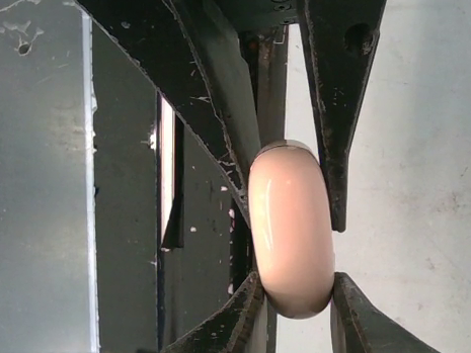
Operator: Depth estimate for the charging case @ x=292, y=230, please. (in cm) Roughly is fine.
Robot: 12 cm
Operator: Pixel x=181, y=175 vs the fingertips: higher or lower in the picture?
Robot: higher
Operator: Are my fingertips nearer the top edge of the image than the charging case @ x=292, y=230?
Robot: no
